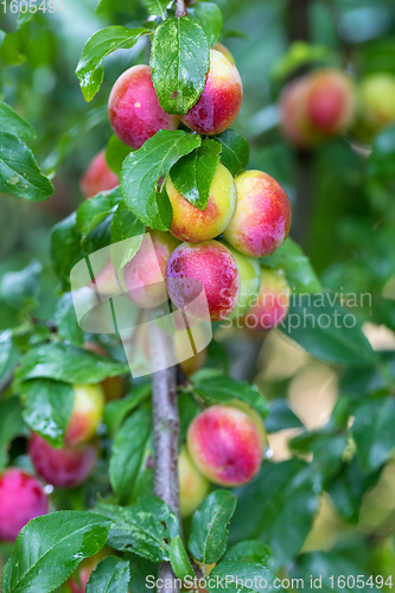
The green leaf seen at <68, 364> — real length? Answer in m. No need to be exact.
0.05 metres
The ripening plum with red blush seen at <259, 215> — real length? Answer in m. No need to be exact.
0.04 metres
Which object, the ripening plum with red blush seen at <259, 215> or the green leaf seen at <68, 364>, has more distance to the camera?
The green leaf
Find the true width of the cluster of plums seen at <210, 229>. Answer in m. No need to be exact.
0.08 metres
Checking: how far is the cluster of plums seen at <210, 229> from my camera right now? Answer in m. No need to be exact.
0.38 metres
